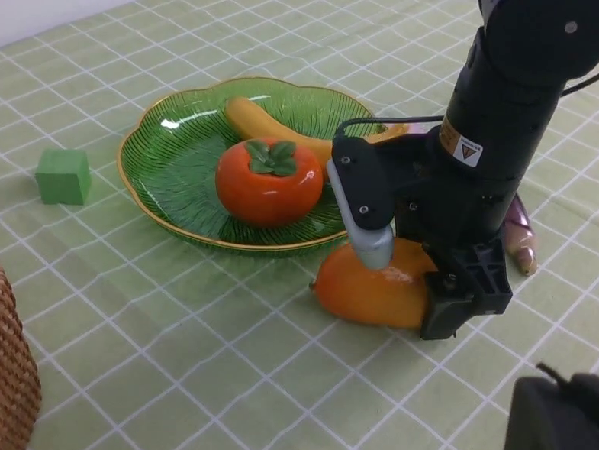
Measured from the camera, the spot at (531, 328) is 0.495 metres away.
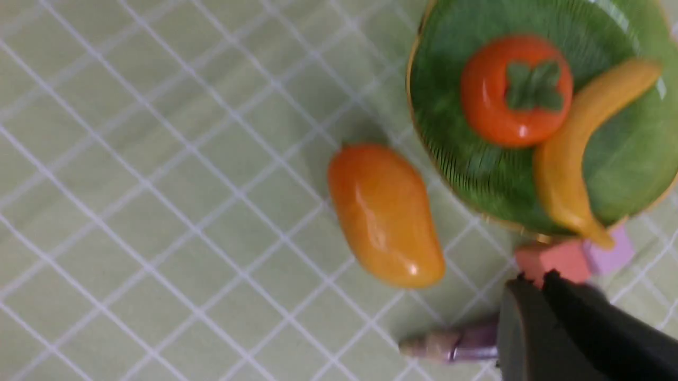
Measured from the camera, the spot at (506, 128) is 0.316 metres away.
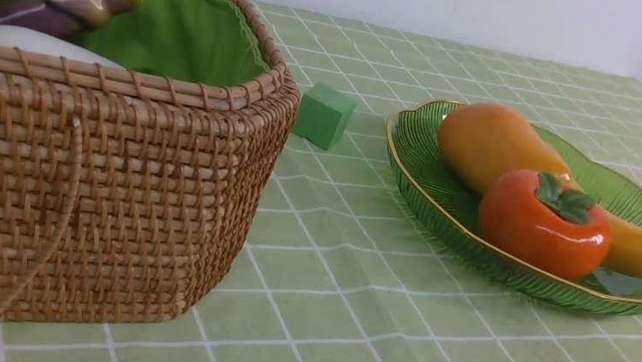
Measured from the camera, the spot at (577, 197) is 0.514 metres away.
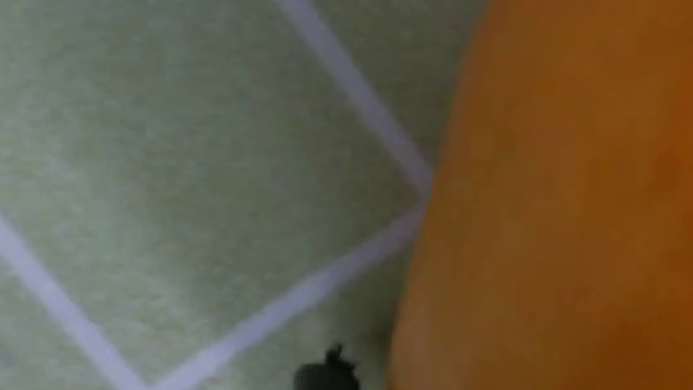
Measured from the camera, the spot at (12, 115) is 0.119 metres away.
